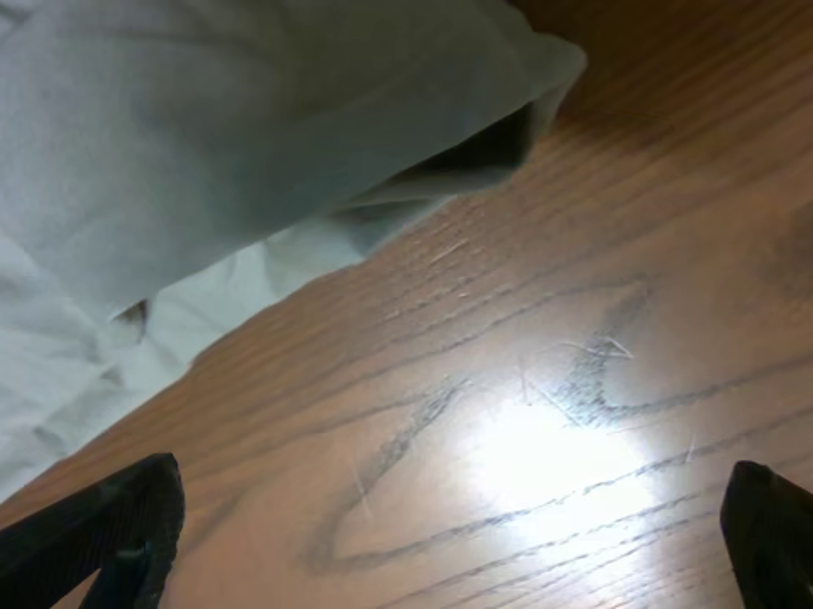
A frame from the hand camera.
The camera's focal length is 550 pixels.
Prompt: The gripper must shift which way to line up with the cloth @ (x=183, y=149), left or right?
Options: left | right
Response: left

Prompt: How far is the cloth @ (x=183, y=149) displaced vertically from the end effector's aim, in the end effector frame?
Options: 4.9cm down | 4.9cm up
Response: 4.9cm up

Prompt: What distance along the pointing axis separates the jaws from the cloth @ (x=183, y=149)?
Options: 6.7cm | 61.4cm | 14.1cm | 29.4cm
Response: 6.7cm

